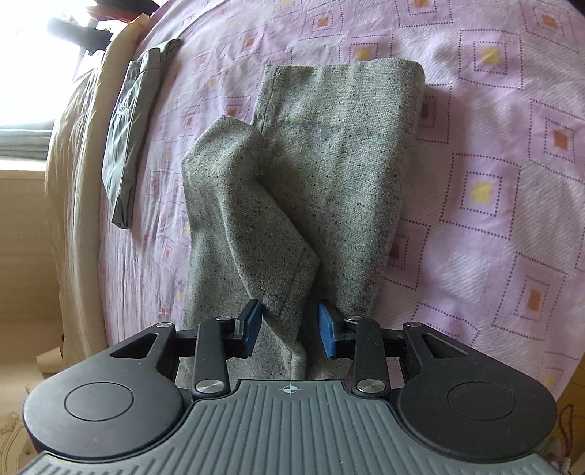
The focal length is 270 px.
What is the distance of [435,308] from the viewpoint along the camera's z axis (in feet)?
0.39

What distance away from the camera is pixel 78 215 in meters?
0.57

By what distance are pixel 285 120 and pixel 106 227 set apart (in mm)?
596

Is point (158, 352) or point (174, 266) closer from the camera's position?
point (158, 352)

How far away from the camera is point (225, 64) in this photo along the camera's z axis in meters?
0.23

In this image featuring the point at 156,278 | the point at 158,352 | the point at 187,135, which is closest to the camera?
the point at 158,352

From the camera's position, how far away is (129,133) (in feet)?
1.17

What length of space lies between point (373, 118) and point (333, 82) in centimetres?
4.3

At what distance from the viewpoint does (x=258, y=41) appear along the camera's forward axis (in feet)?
0.66

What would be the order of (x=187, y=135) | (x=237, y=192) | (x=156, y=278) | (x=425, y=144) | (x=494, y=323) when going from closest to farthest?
(x=494, y=323) → (x=425, y=144) → (x=237, y=192) → (x=187, y=135) → (x=156, y=278)

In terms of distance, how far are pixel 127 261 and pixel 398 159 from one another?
47.1cm

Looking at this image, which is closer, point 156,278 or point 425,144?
point 425,144

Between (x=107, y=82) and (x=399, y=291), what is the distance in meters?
0.81

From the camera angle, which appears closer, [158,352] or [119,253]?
[158,352]

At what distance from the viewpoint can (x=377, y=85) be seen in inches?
4.80

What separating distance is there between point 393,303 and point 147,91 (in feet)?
1.43

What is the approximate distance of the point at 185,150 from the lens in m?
0.28

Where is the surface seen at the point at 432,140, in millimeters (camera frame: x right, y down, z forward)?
(74, -54, 120)

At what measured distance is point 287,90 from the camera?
17.0 cm

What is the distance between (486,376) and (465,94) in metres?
0.13

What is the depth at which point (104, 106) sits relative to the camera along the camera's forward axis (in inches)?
20.77

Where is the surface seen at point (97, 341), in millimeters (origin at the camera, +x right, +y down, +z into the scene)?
(-596, 301, 650)

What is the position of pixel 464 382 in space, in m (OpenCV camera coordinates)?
(0.043, 0.034, 0.051)
